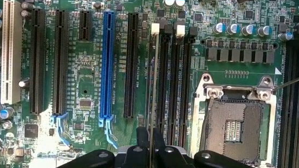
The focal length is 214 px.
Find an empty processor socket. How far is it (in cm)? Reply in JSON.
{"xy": [236, 123], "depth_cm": 19.2}
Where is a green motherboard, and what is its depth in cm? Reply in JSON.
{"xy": [89, 116], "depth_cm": 19.1}
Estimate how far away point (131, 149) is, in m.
0.112
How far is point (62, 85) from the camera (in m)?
0.184
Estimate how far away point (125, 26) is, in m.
0.188
